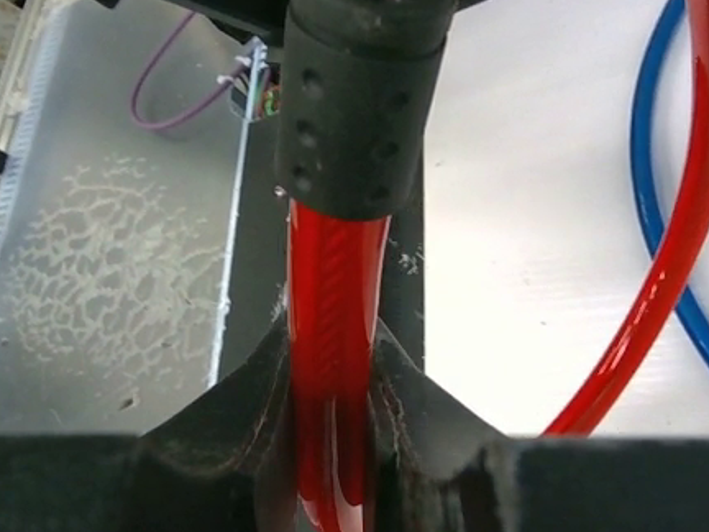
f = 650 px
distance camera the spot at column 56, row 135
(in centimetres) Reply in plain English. The camera sees the spot at column 56, row 135 at a depth of 73.2 centimetres.
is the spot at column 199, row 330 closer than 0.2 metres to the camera no
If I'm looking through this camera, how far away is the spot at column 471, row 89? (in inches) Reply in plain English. Measured from the camera, the spot at column 471, row 89 is 18.3 inches away.
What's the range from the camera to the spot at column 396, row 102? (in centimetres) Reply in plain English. The spot at column 396, row 102 appears at a camera distance of 6.5 centimetres.
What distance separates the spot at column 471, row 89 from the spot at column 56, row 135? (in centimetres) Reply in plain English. The spot at column 56, row 135 lies at a distance from the spot at column 471, row 89 of about 50.9 centimetres.
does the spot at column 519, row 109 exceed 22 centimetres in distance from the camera yes
